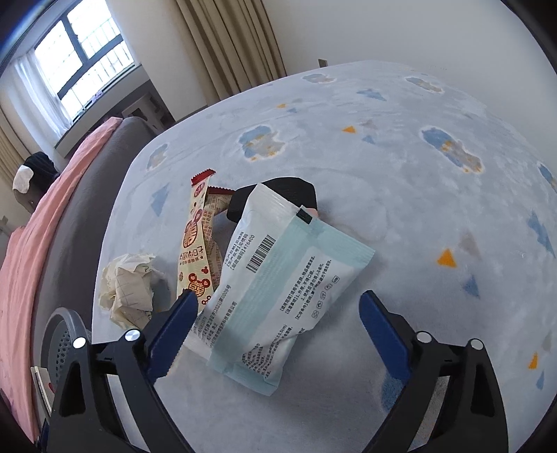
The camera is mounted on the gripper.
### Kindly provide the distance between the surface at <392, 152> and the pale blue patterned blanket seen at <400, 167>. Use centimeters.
2.3 centimeters

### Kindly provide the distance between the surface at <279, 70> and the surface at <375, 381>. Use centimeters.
191.8 centimeters

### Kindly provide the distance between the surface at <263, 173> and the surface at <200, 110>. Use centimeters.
183.6 centimeters

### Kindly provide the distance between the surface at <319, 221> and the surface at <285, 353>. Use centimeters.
7.5 centimeters

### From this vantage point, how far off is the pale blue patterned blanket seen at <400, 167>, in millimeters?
167 millimeters

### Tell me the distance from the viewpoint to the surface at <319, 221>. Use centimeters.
11.4 centimeters

